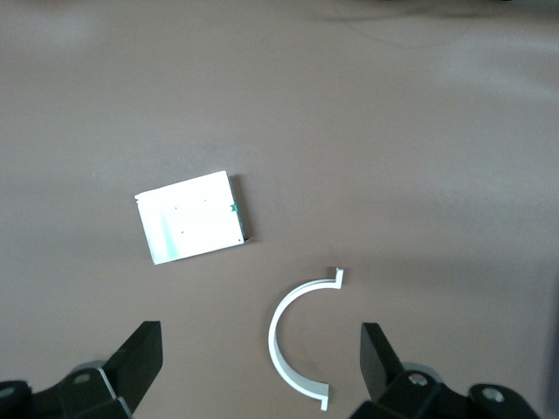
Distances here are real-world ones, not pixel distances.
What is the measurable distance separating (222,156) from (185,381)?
1.117 feet

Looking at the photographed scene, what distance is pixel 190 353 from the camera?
1.654 feet

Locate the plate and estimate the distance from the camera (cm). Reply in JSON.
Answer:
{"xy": [190, 229], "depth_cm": 45.1}

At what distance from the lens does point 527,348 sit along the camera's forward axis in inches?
17.85

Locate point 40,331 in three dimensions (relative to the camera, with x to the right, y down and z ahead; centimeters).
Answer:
(-38.0, 18.6, 52.7)

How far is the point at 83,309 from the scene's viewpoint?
20.36 inches

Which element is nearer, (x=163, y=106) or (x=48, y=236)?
(x=163, y=106)

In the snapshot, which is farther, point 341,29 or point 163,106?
point 163,106

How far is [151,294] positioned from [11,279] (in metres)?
0.23

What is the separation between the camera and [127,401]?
0.12 m

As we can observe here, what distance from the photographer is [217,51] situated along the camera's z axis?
0.47 m

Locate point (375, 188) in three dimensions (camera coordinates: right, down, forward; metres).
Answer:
(0.126, -0.034, 0.459)

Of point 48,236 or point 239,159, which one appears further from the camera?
point 48,236

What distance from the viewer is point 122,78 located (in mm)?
485

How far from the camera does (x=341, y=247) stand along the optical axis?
18.49 inches

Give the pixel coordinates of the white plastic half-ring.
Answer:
(273, 341)

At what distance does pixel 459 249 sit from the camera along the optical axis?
0.45m

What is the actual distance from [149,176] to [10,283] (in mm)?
287

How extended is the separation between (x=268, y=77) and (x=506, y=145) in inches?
12.88
